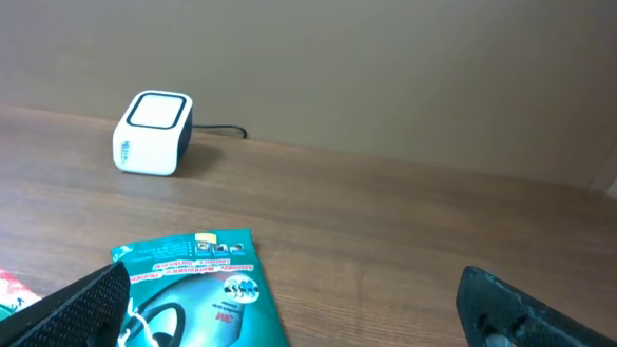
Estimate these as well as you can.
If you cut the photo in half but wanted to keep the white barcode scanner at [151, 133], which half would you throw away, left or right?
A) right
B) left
A
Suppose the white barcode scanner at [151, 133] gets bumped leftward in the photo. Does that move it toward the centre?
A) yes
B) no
B
